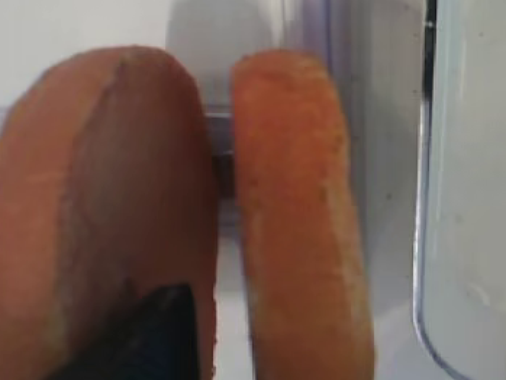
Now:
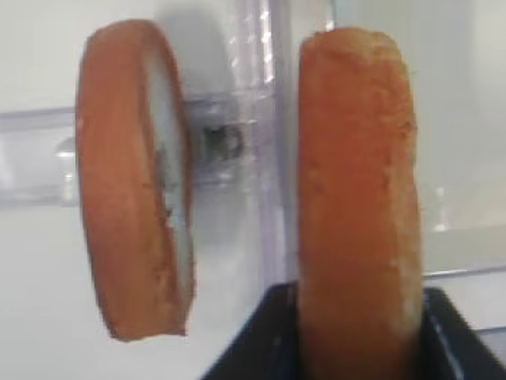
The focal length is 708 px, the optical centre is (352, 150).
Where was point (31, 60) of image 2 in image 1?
[7, 42]
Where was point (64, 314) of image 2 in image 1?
hidden
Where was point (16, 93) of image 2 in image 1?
out of view
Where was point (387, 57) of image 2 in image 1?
moved
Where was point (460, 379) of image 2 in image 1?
on the gripper
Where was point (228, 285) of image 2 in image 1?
hidden
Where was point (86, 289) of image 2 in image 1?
hidden
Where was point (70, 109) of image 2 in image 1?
hidden
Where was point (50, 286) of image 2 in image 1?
hidden
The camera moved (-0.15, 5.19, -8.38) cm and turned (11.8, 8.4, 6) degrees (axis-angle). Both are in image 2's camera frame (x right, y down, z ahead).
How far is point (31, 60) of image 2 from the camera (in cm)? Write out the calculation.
In image 1: (7, 42)
Lens distortion: small
With the camera's turn undone = (7, 42) rotated by (-11.8, -8.4, -6) degrees = (-133, 231)
Parallax in y = 231 - 60 = 171 px
Pixels from centre = 231 - 150 = 81 px
Depth = (focal length * move down - pixels from centre * move ahead) / parallax = (708 * 5.19 - 81 * (-8.38)) / 171 = (3674.52 - (-678.78)) / 171 = 4353.3 / 171 = 25.5 cm
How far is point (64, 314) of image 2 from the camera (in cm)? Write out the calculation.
In image 1: hidden, so can't triangulate
Estimated depth: about 27.5 cm
